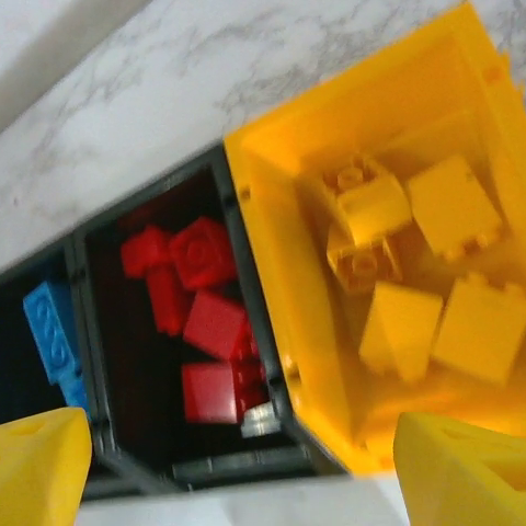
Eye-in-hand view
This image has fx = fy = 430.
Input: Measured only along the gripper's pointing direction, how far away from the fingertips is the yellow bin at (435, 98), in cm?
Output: 15.8 centimetres.
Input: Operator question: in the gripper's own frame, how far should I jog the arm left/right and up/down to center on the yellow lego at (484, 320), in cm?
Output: 10.8 centimetres to the right, then 3.0 centimetres down.
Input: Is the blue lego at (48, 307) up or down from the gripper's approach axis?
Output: Down.
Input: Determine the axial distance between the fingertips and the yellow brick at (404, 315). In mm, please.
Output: 110 millimetres.
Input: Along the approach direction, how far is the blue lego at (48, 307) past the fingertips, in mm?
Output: 202 millimetres.
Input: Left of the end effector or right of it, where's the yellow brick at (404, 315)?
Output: Right.
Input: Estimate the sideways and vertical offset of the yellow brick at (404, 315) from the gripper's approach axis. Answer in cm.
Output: 7.8 centimetres to the right, then 3.6 centimetres down.
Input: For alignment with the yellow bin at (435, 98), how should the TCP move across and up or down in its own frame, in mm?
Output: 94 millimetres to the right, then 59 millimetres up.
